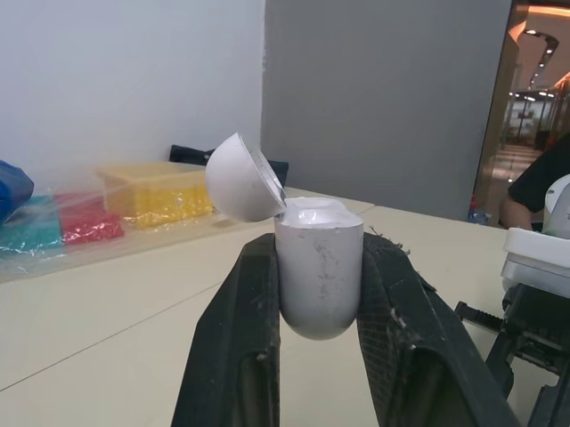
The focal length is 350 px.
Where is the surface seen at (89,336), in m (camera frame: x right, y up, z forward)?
(-0.150, -0.094, 0.264)

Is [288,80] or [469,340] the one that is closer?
[469,340]

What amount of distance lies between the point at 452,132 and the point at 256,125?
1.655 ft

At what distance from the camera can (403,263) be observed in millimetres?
74

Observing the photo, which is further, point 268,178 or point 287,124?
point 287,124

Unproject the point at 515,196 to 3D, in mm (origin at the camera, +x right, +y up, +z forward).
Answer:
(617, 51, 918)

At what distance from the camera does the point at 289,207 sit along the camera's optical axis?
8.3 centimetres

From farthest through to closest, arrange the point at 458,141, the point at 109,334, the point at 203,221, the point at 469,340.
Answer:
the point at 458,141, the point at 203,221, the point at 109,334, the point at 469,340

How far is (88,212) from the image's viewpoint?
1.542ft

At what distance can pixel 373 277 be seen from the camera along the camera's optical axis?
73mm

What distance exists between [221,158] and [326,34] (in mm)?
870

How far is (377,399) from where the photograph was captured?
0.231ft

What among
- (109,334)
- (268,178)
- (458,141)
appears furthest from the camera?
(458,141)

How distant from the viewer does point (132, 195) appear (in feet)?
1.639

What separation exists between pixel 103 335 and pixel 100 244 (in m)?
0.209

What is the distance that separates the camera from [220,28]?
81.7 cm

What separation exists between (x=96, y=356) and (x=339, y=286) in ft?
0.769

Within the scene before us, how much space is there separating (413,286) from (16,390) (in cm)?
25.2

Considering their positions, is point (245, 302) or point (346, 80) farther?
point (346, 80)

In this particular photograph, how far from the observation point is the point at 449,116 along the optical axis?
819mm

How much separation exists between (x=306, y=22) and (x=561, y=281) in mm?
859

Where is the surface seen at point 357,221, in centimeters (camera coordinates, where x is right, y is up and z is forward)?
(1.6, -0.2, 7.8)

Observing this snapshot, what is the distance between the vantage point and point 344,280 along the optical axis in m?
0.076
